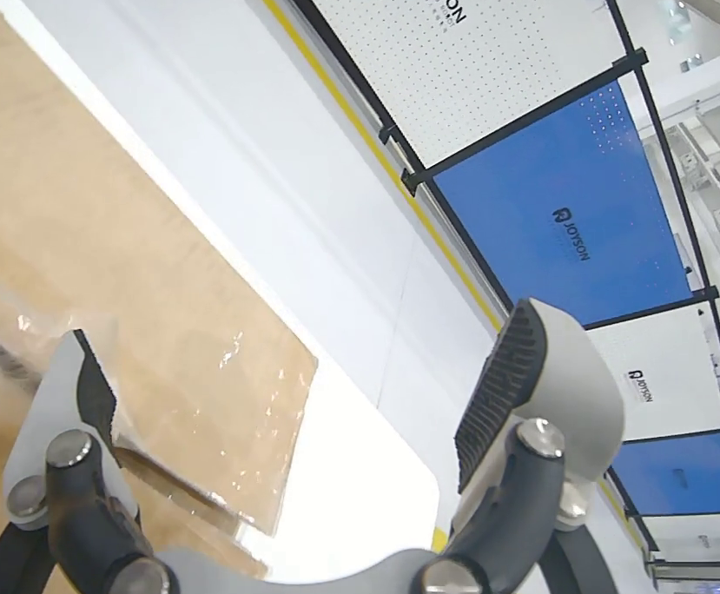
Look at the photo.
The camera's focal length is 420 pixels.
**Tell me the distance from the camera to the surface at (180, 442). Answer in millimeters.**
Approx. 167 millimeters.

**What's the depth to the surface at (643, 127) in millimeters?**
Approx. 1957 millimeters.

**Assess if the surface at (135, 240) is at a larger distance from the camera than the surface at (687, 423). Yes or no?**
No.

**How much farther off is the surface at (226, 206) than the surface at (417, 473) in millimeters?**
Approx. 636 millimeters.

